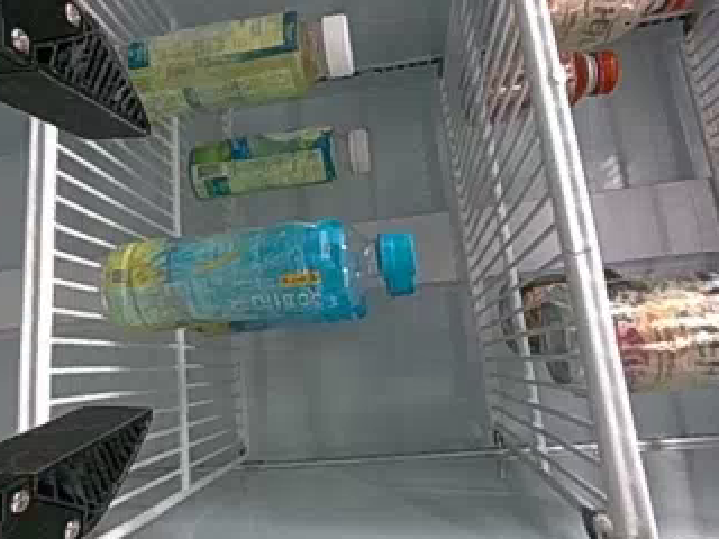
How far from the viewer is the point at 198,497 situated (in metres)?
0.41

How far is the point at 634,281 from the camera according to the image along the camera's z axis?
0.944ft

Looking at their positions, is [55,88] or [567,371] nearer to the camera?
[55,88]

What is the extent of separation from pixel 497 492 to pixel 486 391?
0.603ft

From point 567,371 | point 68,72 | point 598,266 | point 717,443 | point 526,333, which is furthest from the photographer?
point 717,443

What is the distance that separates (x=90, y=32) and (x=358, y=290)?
0.690 ft

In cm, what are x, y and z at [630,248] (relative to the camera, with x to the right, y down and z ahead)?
(30.0, -2.4, 56.3)

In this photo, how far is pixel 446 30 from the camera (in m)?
0.55

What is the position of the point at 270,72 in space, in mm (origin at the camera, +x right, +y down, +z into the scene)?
(-61, -135, 329)

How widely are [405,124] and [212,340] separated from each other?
359 mm

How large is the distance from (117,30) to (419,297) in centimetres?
40.9

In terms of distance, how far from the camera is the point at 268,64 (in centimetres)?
32.6

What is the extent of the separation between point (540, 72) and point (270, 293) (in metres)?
0.19

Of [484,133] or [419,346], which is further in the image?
[419,346]

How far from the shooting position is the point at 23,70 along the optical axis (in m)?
0.12

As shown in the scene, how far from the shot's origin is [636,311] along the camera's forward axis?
272 mm

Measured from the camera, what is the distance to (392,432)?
1.833 ft

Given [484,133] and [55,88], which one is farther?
[484,133]

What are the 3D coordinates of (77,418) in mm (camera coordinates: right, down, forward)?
(-88, 47, 145)

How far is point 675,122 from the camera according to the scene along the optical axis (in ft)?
1.98

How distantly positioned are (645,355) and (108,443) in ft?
0.85

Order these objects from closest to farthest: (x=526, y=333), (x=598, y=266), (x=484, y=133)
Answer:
(x=598, y=266) → (x=526, y=333) → (x=484, y=133)

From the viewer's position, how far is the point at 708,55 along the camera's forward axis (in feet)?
1.83
